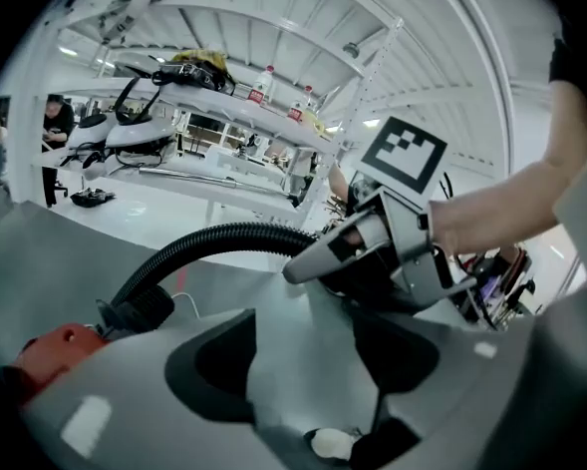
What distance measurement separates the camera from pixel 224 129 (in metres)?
4.364

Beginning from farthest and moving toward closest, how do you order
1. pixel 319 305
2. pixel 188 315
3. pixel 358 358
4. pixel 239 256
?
pixel 239 256 → pixel 319 305 → pixel 358 358 → pixel 188 315

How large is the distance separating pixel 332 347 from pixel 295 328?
18.9 cm

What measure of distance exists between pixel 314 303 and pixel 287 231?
2.368ft

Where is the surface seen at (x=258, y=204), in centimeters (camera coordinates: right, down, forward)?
(-16.1, -14.2, 67.9)

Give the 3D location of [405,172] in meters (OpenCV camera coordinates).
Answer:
(0.092, -0.053, 0.101)

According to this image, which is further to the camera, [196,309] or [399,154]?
[196,309]

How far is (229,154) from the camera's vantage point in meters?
1.115

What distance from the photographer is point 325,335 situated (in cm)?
61.0

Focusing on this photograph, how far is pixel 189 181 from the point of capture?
577mm

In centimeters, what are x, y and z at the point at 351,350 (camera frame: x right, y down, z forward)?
(26.0, 54.3, 56.9)

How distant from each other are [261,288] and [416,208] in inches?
29.10

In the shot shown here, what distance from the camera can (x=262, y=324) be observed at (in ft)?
1.844

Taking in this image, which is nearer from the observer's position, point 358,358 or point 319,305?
point 358,358

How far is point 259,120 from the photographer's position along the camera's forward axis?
0.501 meters

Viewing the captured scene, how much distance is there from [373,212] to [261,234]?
109 mm

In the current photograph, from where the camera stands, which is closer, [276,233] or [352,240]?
[352,240]

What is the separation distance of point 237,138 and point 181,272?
5.497 metres

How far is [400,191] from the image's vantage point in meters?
0.102

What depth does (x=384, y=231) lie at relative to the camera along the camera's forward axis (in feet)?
0.389

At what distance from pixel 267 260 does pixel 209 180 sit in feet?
2.251

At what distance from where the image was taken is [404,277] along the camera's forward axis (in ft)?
0.397

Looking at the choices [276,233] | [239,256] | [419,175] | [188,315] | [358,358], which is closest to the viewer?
[419,175]
